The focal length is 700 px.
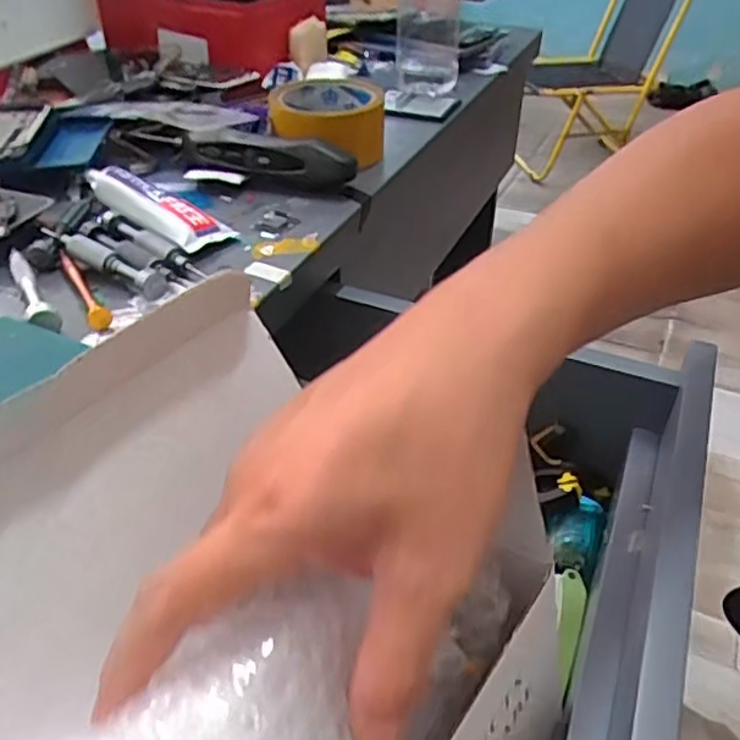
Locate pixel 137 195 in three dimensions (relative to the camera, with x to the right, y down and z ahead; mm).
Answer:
(-164, -123, 492)

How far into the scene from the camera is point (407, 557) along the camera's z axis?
20.8 cm

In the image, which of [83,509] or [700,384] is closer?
[83,509]

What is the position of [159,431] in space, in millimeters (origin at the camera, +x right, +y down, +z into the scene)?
(-83, 24, 276)

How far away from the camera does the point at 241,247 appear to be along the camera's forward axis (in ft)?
1.573

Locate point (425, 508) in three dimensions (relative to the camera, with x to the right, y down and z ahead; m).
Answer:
(0.016, 0.041, 0.204)

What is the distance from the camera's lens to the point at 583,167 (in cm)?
247.5

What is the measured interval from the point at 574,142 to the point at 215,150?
2017mm

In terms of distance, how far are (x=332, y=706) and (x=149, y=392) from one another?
0.437 ft

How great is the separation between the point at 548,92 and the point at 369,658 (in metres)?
2.482

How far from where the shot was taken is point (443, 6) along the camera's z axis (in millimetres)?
826

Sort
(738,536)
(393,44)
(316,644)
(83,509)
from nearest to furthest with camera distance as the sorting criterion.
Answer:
1. (316,644)
2. (83,509)
3. (393,44)
4. (738,536)

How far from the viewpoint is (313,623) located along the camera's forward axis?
229 millimetres

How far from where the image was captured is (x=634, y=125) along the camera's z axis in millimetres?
2578

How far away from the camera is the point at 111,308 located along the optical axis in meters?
0.421

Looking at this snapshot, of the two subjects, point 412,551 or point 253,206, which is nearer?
point 412,551

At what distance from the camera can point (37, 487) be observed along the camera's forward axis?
0.809 feet

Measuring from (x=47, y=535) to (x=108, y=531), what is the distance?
2.1 cm

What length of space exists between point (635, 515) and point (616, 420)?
7.8 centimetres

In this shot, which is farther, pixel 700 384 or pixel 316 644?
pixel 700 384

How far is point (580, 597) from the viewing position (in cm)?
43.7

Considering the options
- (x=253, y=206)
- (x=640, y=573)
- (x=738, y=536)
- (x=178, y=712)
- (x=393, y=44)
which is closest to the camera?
(x=178, y=712)

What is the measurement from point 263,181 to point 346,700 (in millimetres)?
411
